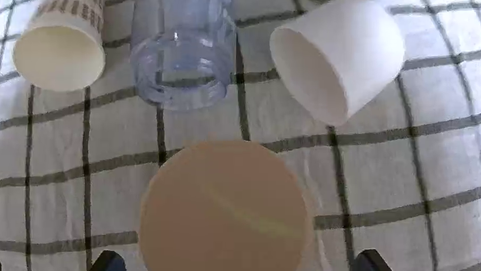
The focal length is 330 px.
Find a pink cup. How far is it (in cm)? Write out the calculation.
Position in the image: (225, 223)
Endpoints: (139, 227), (313, 227)
Span in pixels = 313 - 139 = 174 px
True span: about 5.6 cm
Depth = focal length * true span / span in pixels = 330 * 5.6 / 174 = 10.6 cm
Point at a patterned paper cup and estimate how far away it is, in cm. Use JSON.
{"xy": [64, 39], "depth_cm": 19.0}
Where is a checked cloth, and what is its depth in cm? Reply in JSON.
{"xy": [446, 183], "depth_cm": 19.2}
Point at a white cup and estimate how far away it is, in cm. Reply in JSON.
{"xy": [339, 60], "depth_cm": 15.3}
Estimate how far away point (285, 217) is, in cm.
9.9
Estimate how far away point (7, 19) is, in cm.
27.8
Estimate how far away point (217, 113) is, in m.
0.221
